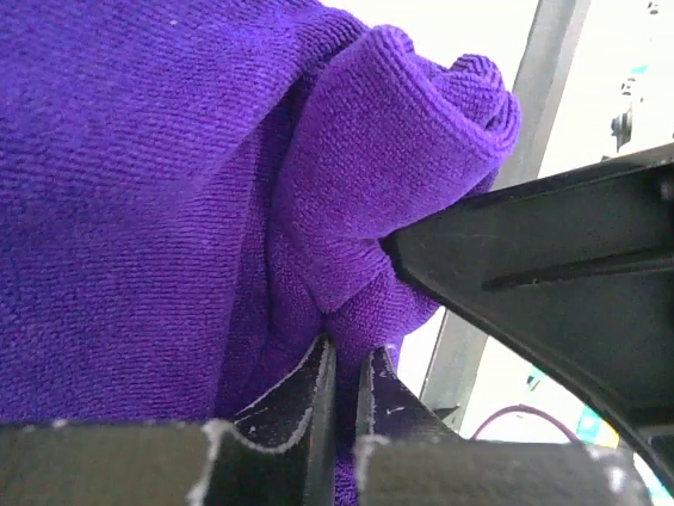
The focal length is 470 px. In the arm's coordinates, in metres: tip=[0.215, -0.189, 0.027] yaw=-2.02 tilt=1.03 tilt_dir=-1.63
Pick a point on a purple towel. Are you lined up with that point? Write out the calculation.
Purple towel: at (209, 164)
Where the gripper would land if it went straight down: (354, 344)
Offset right in the picture ≈ -0.034 m
Offset up in the picture ≈ 0.064 m
Picture right, in the arm's axes = (cos(yaw), sin(yaw)) = (cos(-2.02), sin(-2.02)) = (-0.434, -0.901)
Picture up, in the arm's axes = (-sin(yaw), cos(yaw)) = (0.901, -0.434)
Move = offset right × picture right + offset up × picture up = -0.034 × (-0.434, -0.901) + 0.064 × (0.901, -0.434) = (0.072, 0.003) m
Target = tip + move = (0.215, -0.189) + (0.072, 0.003) = (0.287, -0.186) m
Distance to move = √(0.072² + 0.003²) = 0.072 m
Lined up (within 0.02 m)? 0.072 ≥ 0.02, so no
